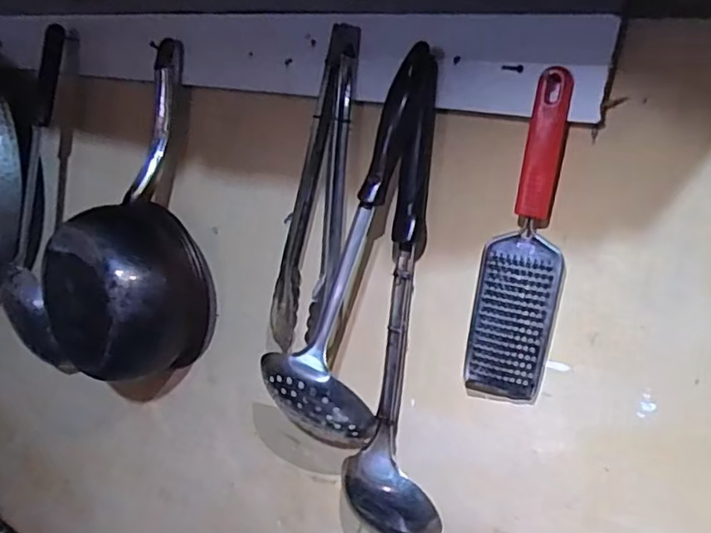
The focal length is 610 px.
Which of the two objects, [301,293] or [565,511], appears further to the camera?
[301,293]

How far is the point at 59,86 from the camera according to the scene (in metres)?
0.715

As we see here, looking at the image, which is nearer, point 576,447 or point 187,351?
point 576,447

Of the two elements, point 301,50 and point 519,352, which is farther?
point 301,50

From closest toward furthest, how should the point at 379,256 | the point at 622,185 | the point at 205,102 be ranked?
the point at 622,185, the point at 379,256, the point at 205,102

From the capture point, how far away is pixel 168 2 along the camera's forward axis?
632 millimetres

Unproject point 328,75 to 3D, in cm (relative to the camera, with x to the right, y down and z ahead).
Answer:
(-2.3, -16.0, 50.2)

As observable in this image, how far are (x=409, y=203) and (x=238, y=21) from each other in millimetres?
254

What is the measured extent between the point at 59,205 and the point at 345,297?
47.7 cm

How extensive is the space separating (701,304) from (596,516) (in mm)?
164

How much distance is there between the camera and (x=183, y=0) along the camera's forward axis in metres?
0.606

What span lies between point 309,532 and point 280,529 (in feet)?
0.122

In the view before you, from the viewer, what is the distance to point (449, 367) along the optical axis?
486 millimetres

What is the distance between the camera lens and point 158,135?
2.069ft

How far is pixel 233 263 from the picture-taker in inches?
24.70

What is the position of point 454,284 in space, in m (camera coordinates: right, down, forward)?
(0.077, 0.014, 0.481)

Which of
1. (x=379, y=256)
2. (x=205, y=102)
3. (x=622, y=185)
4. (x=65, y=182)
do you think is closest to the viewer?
(x=622, y=185)

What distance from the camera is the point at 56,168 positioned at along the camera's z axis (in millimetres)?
782

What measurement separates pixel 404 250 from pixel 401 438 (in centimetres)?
15.9

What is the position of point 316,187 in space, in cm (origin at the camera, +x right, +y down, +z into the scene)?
(-3.5, -7.0, 53.5)

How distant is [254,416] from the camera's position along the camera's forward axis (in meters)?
0.600

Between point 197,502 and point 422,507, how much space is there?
0.312m

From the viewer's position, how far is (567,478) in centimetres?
44.2
